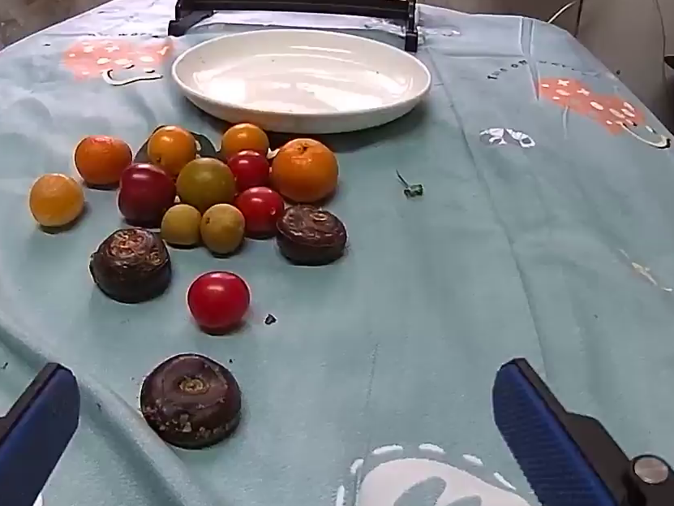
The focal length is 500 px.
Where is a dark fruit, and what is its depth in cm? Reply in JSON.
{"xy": [188, 395], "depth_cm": 19.5}
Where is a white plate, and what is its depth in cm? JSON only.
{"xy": [274, 80], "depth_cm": 51.7}
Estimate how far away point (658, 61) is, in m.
1.09
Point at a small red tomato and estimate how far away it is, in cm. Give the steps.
Pixel: (220, 296)
Edge pixels: (187, 302), (249, 302)
Apparent size = 249 - 187 = 62 px
True size ≈ 3.1 cm
Depth = focal length · true size / apparent size = 500 · 3.1 / 62 = 25.0 cm
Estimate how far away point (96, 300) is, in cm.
26.6
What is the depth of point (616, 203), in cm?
33.2
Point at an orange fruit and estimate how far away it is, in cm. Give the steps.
Pixel: (305, 171)
Edge pixels: (271, 170), (337, 170)
Apparent size = 337 - 271 = 66 px
True size ≈ 4.5 cm
Depth = focal length · true size / apparent size = 500 · 4.5 / 66 = 34.1 cm
